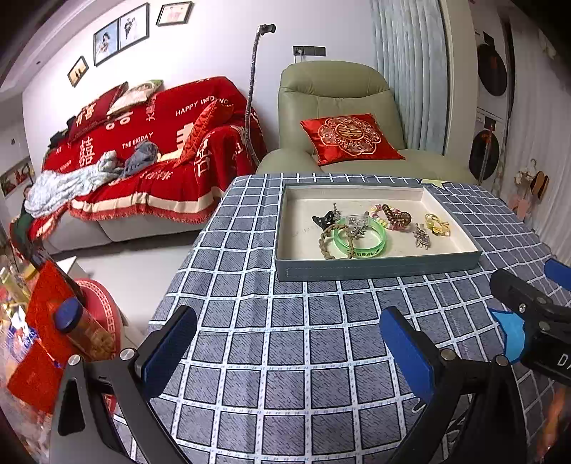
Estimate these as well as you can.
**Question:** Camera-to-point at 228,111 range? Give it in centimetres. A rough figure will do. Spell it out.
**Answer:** One hundred two centimetres

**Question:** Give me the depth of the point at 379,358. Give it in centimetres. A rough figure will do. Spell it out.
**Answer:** Seventeen centimetres

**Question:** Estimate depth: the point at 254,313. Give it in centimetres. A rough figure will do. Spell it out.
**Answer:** Twenty-three centimetres

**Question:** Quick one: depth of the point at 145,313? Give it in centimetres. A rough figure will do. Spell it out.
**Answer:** Eighty-eight centimetres

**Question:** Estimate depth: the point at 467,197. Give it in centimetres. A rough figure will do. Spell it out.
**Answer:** Forty-one centimetres

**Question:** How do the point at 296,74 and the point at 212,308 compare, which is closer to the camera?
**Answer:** The point at 212,308

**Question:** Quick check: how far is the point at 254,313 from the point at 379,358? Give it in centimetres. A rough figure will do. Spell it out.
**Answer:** Fourteen centimetres

